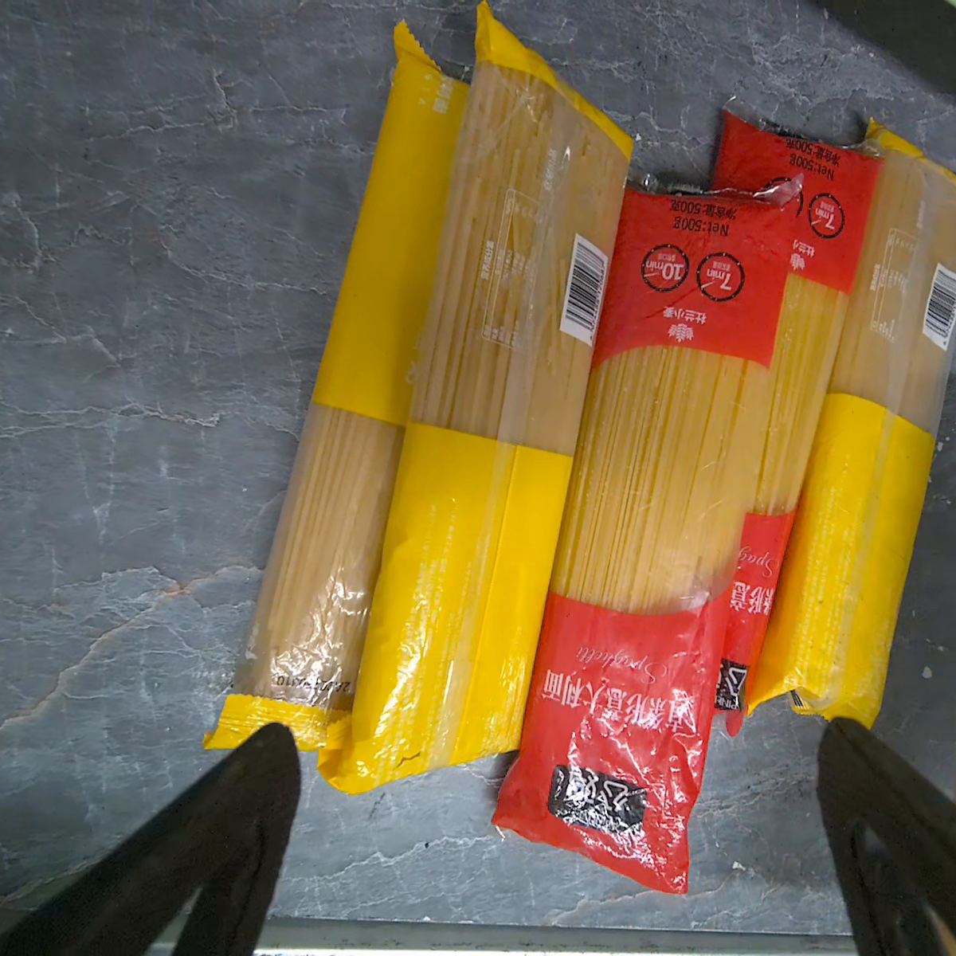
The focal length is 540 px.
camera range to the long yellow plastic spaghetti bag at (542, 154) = 0.207 meters
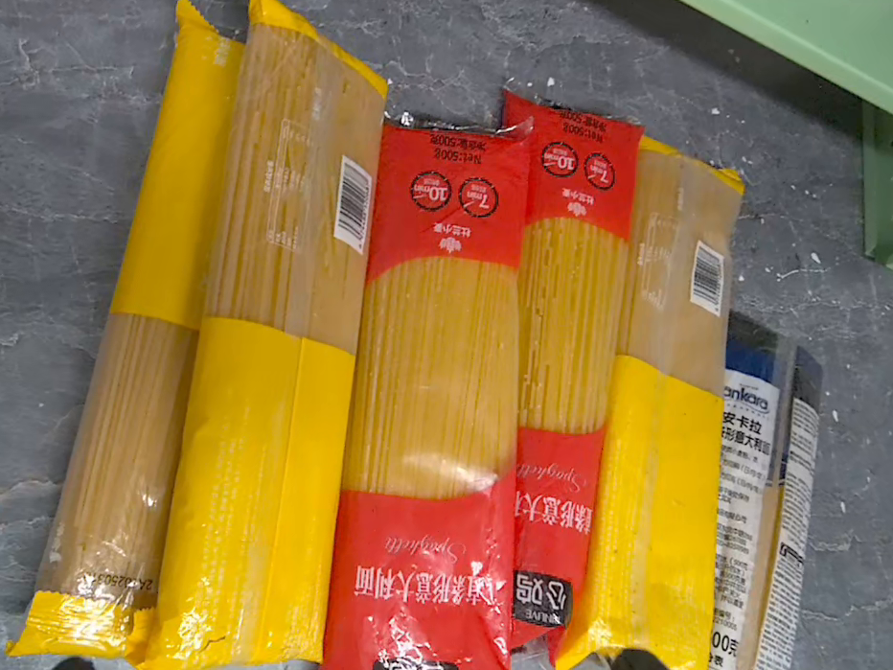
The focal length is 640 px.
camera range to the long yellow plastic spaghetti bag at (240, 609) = 0.245 meters
